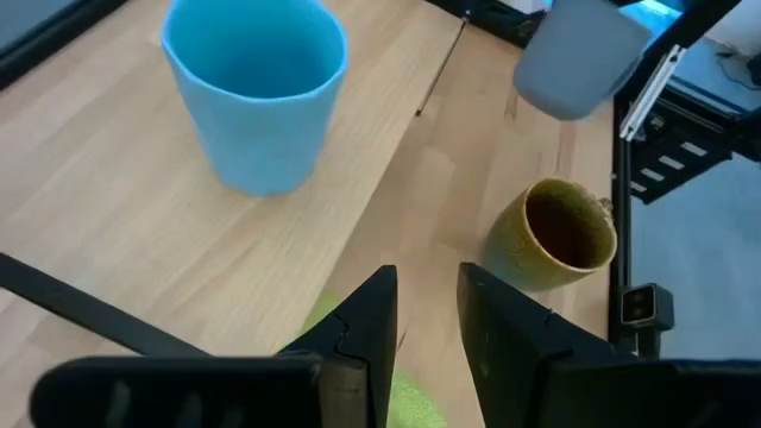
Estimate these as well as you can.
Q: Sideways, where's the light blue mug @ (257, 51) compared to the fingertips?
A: 8.8 centimetres to the left
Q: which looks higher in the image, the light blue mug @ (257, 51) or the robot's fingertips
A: the light blue mug @ (257, 51)
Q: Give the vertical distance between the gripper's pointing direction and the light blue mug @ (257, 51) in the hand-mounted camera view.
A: 7.1 centimetres up
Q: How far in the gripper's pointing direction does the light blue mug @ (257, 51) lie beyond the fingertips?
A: roughly 15.8 centimetres
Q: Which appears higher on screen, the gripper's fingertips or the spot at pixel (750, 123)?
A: the spot at pixel (750, 123)
